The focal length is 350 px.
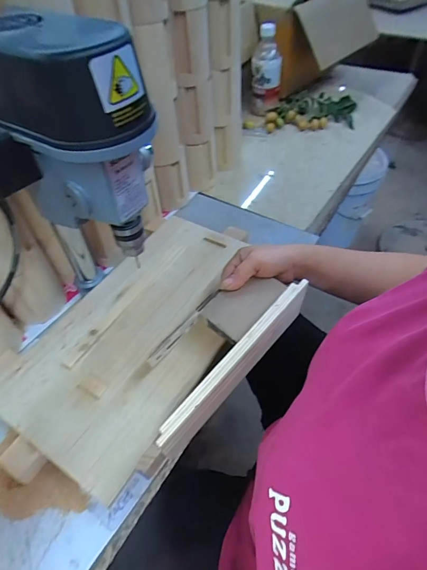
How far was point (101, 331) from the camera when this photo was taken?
0.461 meters

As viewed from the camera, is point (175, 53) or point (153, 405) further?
point (175, 53)

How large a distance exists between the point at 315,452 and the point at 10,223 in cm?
39.1

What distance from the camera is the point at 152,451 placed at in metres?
0.365

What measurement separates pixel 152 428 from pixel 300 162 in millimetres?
634

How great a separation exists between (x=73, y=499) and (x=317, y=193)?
627 mm

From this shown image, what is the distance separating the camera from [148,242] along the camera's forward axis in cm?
56.4

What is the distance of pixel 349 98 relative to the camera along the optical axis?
937mm

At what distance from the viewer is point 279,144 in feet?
2.750

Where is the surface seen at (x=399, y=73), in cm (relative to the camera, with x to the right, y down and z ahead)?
(55.8, -63.6, 105.9)

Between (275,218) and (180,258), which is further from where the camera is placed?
(275,218)

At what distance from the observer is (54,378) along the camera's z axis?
426 mm

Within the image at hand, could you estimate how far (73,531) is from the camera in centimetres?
35.2

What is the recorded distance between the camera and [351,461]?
0.193m

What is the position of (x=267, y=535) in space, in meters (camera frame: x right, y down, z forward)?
(0.033, 0.153, 0.215)

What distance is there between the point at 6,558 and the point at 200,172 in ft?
2.100

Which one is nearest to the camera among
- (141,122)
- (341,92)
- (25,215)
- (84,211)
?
(141,122)

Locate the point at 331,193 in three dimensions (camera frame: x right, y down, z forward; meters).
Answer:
(0.236, -0.183, 0.707)

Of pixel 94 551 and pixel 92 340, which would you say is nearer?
pixel 94 551

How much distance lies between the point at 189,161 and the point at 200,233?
0.599ft

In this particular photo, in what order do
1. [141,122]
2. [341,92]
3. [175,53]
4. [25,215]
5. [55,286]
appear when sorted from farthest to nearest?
[341,92] → [175,53] → [55,286] → [25,215] → [141,122]

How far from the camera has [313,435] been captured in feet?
0.761

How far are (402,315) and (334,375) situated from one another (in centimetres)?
6.3
